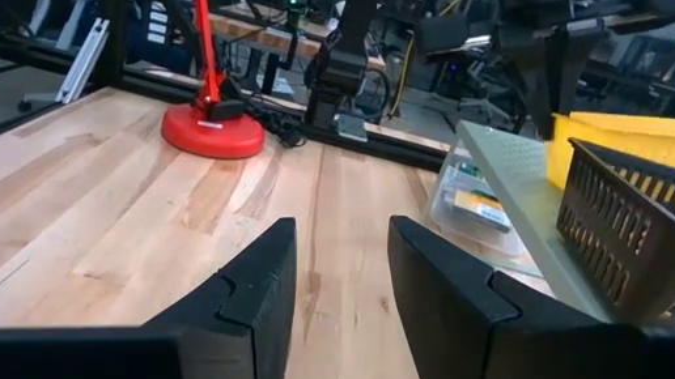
pixel x=106, y=13 vs pixel x=387, y=348 nearer - pixel x=387, y=348
d(pixel x=376, y=363, pixel x=513, y=362) - 11.8 in
pixel x=174, y=204 z-depth - 17.3 in
pixel x=555, y=289 distance from lens - 8.7 in
camera proximity pixel x=376, y=363 vs pixel x=363, y=33 - pixel x=376, y=363
pixel x=555, y=289 / pixel x=174, y=204 distance - 14.0 in
distance camera to pixel x=513, y=362 - 2.3 in
measured distance pixel x=106, y=13 to pixel x=363, y=33 - 15.8 in
